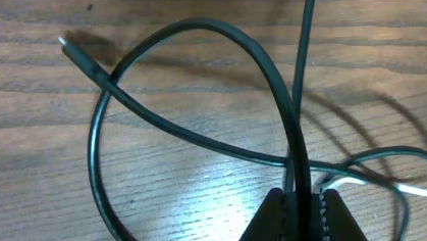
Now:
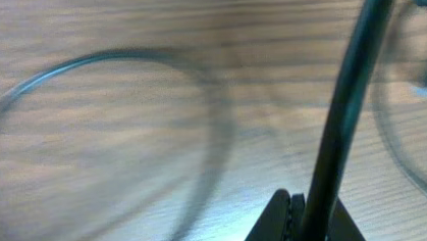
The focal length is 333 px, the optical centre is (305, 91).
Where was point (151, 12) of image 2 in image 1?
out of view
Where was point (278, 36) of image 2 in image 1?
out of view
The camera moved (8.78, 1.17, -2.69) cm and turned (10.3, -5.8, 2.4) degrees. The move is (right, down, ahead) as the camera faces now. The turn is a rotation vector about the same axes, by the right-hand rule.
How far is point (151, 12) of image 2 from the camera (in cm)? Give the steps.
Match in image 1: out of view, so can't triangulate
Depth ≈ 21.7 cm
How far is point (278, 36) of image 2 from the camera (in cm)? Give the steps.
Match in image 1: out of view, so can't triangulate
Depth ≈ 23.1 cm
